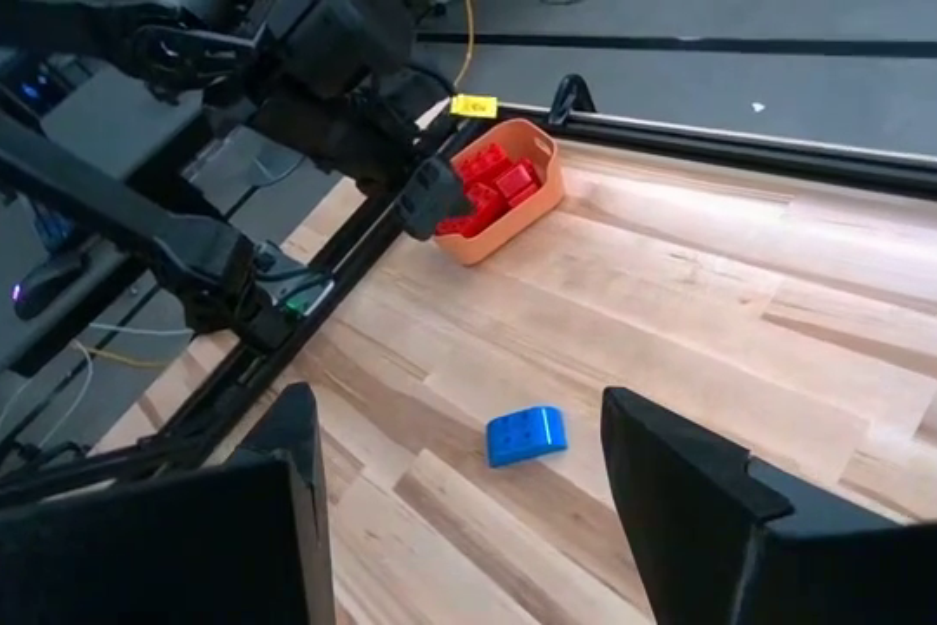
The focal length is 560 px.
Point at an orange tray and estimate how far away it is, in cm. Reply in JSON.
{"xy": [495, 191], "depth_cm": 55.8}
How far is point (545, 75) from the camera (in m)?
2.359
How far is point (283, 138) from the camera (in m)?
0.390
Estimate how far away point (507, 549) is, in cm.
40.3
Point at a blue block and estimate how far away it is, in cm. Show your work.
Location: (526, 434)
Edges: (487, 444), (564, 425)
Span in the image = sqrt((564 - 487)**2 + (444 - 425)**2) = 79 px
Actual span ~ 6.1 cm
Depth = focal length * actual span / span in the image = 560 * 6.1 / 79 = 43.2 cm
